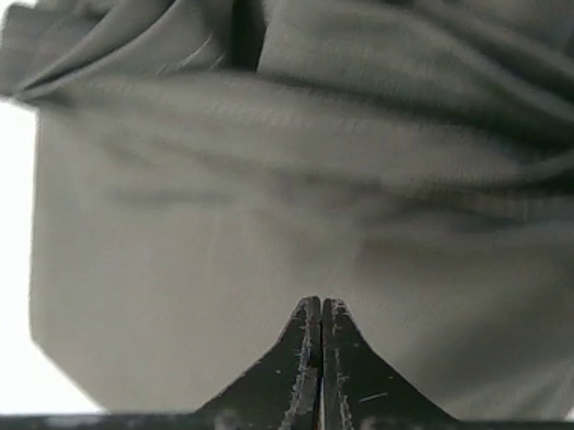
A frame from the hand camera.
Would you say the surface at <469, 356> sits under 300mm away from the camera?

Yes

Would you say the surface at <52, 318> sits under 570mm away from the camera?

Yes

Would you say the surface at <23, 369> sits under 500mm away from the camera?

Yes

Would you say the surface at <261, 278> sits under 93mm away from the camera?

No

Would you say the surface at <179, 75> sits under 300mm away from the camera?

Yes

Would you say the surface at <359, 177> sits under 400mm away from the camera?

Yes

